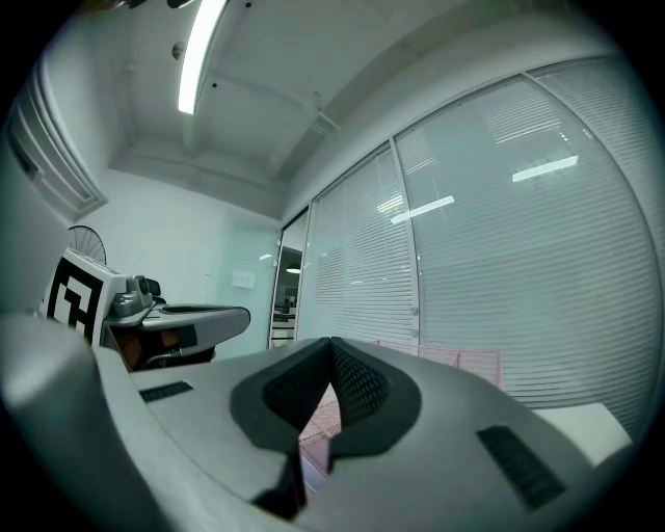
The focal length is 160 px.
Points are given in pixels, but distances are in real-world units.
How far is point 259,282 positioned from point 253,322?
558 mm

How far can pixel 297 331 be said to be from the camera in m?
1.355

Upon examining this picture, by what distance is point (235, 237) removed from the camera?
195.2 cm

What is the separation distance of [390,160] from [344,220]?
0.559m

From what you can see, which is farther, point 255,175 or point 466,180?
point 255,175

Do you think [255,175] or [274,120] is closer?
[274,120]

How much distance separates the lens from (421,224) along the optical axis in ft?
2.326

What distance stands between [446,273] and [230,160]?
3231 mm

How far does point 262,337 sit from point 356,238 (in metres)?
1.852

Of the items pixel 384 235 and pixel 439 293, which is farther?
pixel 384 235

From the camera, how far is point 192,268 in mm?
1537

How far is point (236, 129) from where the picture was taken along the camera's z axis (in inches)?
65.82

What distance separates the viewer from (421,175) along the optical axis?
2.438ft

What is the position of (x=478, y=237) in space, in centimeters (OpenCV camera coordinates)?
(57.5, -9.8, 49.0)

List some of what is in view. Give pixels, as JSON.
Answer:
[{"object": "organizer", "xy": [457, 361]}]

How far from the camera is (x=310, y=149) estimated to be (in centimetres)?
215.9

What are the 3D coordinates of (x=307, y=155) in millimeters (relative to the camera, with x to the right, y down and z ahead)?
(-439, -1754, 2270)

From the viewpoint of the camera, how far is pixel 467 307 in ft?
1.583
